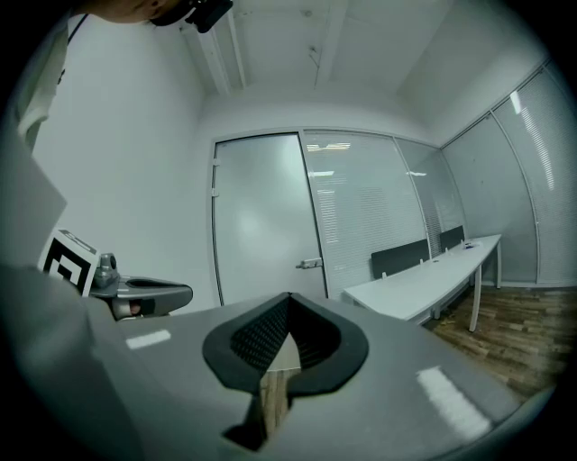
Q1. What's the depth to the door at [261, 225], in inches?
A1. 43.2 in

Q2. So how far away from us is pixel [401, 227] in this picture, in inches?
A2. 44.4 in

Q3. What's the range from the camera to pixel [389, 178], in inches?
A3. 47.6 in

